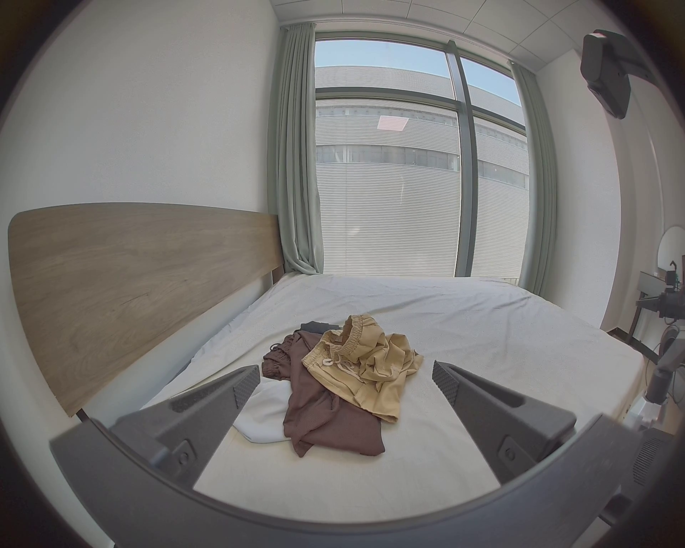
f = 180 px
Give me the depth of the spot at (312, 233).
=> Roughly 1.39m
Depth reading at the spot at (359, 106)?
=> Roughly 1.29m
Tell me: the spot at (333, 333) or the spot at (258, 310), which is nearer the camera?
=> The spot at (333, 333)
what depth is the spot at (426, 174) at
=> Roughly 1.43m
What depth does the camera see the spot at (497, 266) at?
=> Roughly 1.48m
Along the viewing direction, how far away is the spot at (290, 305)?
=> Roughly 0.89m
